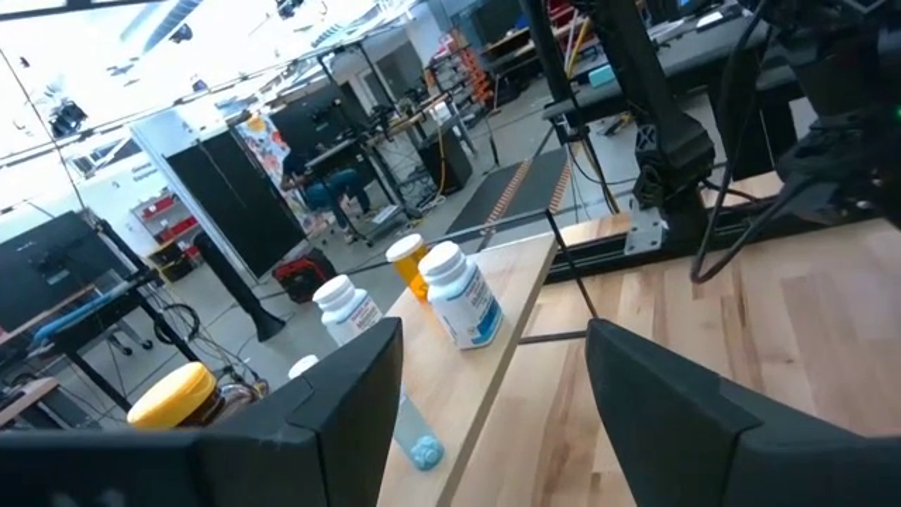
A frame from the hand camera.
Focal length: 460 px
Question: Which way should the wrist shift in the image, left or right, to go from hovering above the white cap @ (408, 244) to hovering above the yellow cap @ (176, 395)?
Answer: Left

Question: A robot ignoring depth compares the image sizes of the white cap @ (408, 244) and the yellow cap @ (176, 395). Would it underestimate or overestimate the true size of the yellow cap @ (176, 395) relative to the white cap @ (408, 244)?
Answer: Overestimate

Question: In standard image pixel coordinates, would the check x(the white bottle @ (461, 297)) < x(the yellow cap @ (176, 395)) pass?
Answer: No

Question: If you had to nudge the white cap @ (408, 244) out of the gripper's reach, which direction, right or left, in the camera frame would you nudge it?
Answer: Left

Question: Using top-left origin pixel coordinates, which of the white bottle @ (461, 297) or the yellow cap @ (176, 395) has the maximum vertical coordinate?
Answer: The yellow cap

